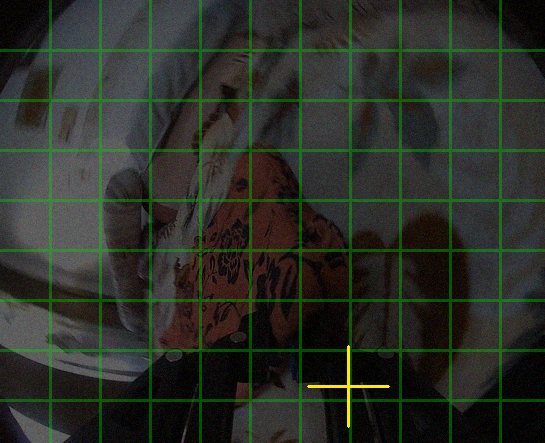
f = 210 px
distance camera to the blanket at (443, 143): 0.090 metres
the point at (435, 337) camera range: 0.080 metres
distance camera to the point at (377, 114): 0.137 metres
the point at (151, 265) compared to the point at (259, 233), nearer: The point at (259, 233)
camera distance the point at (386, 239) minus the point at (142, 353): -0.855 metres
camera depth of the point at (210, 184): 0.448 metres
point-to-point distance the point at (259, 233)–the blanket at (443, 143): 0.169 metres
